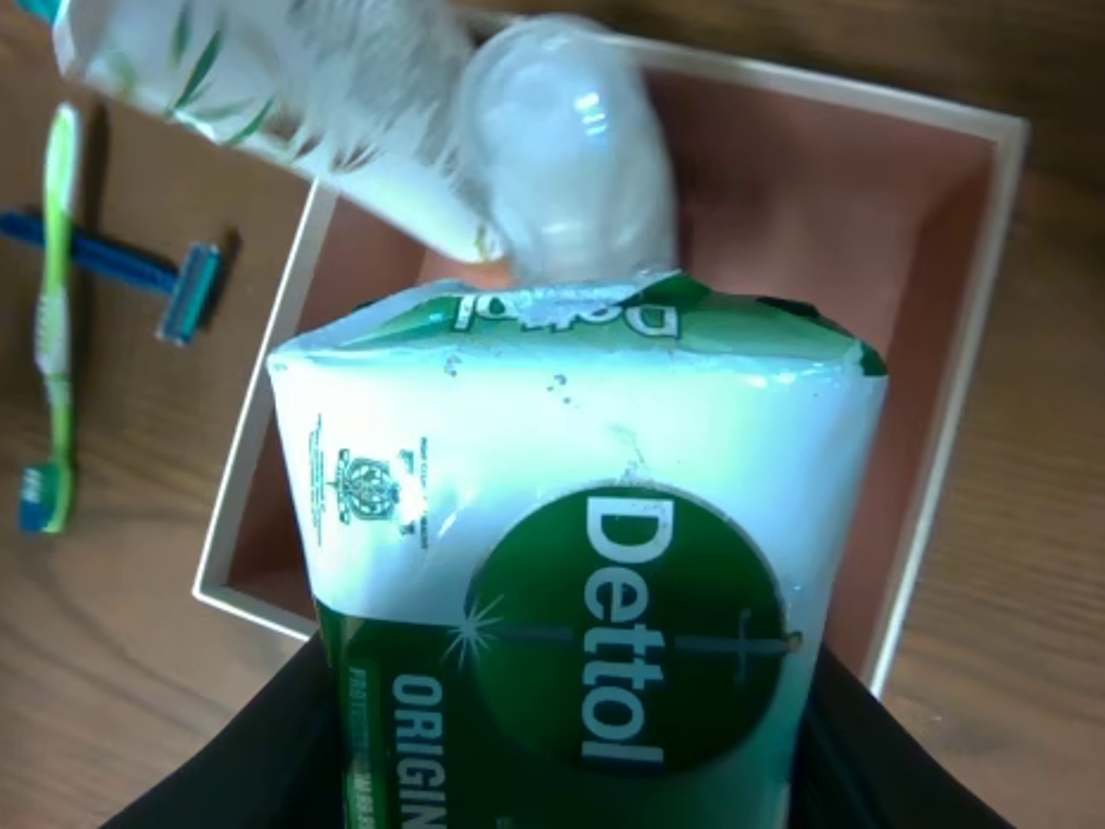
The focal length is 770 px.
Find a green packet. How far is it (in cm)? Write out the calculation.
Position in the image: (576, 450)
Edges: (305, 552), (840, 552)
Size in the image = 840 − 305 = 535 px
Actual size ≈ 4.9 cm
Depth = focal length × actual size / size in the image = 770 × 4.9 / 535 = 7.1 cm
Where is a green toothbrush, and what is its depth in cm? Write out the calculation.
Position in the image: (48, 476)
Edges: (44, 530), (74, 111)
Size in the image = √((74 − 44)² + (530 − 111)²) = 420 px
Actual size ≈ 18.2 cm
Depth = focal length × actual size / size in the image = 770 × 18.2 / 420 = 33.4 cm
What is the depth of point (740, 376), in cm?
6.4
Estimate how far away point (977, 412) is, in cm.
28.1
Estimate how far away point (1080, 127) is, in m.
0.283
